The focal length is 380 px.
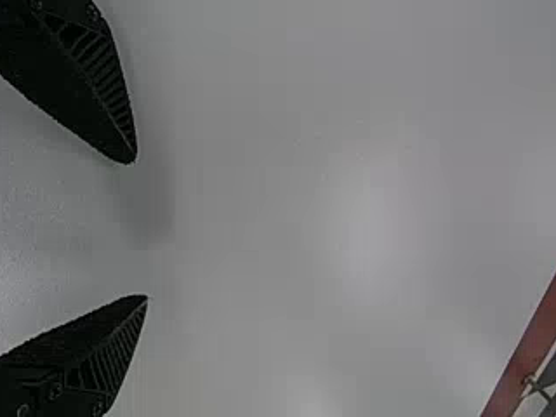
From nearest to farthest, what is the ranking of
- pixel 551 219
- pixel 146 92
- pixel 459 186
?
pixel 146 92 < pixel 459 186 < pixel 551 219

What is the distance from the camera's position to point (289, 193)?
20.8 cm

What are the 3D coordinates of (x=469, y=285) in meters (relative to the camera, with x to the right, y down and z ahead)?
(0.169, 0.068, 0.323)

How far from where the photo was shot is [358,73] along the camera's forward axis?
0.616 ft

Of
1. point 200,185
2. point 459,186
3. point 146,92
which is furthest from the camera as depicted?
point 459,186

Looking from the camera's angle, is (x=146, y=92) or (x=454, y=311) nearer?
(x=146, y=92)

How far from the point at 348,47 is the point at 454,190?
0.439 feet

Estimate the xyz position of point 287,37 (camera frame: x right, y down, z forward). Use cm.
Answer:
(0.4, -7.6, 16.7)

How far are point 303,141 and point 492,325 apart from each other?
12.52 inches

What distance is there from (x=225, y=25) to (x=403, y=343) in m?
0.294

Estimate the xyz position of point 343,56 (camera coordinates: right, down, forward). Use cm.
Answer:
(3.2, -7.4, 18.0)

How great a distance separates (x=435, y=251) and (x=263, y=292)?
13.7cm

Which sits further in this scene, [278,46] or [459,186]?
[459,186]

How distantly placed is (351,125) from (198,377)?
191 mm

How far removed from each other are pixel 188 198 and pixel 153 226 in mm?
22

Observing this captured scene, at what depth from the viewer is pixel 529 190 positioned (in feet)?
0.942

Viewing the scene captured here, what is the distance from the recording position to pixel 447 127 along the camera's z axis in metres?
0.225

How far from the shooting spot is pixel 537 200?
11.76 inches

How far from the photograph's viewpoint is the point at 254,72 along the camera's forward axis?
6.66 inches

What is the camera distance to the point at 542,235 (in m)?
0.327

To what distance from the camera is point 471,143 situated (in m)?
0.239

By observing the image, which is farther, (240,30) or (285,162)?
(285,162)

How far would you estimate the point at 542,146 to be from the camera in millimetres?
267
